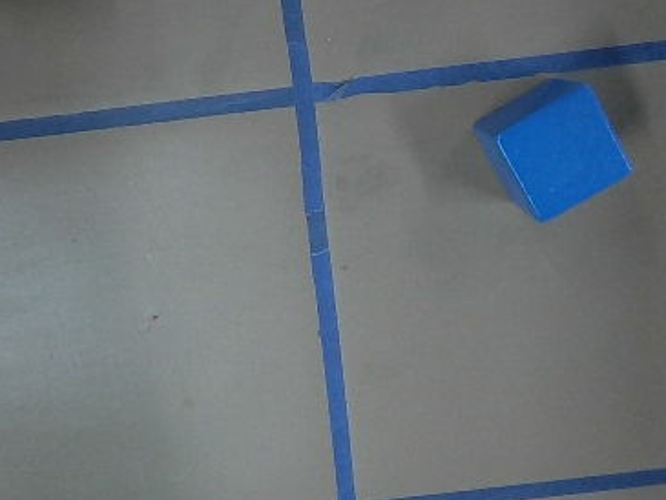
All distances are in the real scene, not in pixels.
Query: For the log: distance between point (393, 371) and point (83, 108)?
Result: 0.218 metres
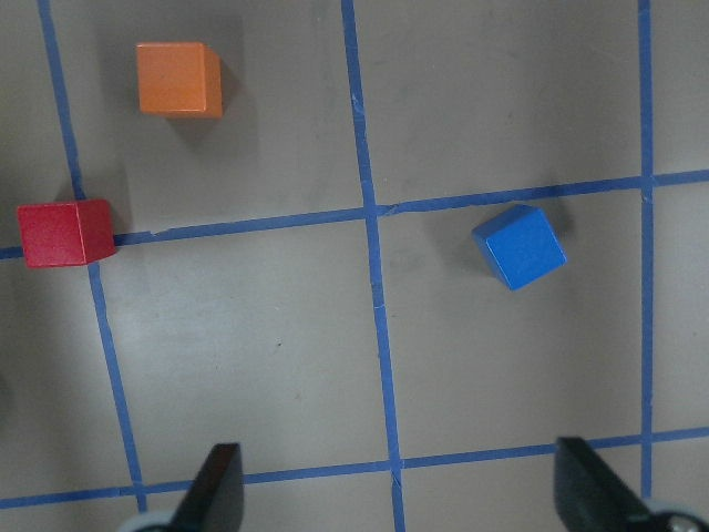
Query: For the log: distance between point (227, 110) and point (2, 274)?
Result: 0.248 metres
